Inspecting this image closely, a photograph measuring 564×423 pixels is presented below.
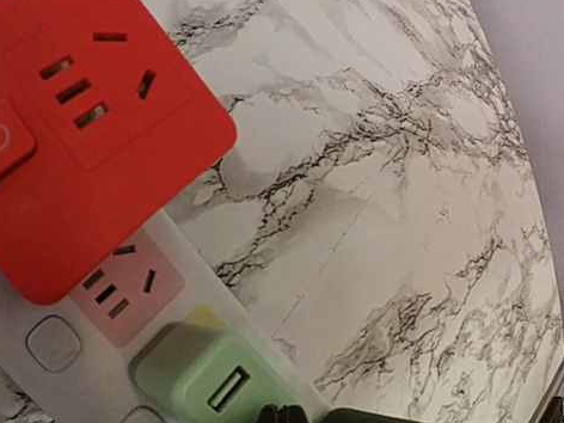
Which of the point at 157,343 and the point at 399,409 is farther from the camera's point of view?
the point at 399,409

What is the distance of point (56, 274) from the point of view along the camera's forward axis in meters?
0.062

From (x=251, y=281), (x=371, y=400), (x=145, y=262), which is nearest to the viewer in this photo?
(x=145, y=262)

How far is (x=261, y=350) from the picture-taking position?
147 mm

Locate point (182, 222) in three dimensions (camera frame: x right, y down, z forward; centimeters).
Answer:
(-4.3, 0.5, 17.2)

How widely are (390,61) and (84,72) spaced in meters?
0.268

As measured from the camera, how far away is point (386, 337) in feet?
0.760

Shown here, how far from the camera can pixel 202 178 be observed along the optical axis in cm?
18.2

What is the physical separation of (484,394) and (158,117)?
340mm

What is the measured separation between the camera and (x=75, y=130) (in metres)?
0.068

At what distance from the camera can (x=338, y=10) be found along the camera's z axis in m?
0.269

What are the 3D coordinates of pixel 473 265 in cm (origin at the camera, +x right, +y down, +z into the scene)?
(16.0, 4.5, 30.8)

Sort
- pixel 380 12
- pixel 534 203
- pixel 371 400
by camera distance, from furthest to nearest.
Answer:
pixel 534 203
pixel 380 12
pixel 371 400

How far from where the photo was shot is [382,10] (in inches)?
12.00

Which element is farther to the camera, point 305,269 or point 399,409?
point 399,409

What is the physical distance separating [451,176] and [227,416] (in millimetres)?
280

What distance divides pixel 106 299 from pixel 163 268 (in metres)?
0.022

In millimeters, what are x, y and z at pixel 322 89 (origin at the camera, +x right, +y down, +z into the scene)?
(25, -75, 240)

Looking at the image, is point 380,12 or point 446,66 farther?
point 446,66

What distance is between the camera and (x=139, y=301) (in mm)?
125

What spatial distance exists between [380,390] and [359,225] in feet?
0.330

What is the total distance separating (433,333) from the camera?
0.260m
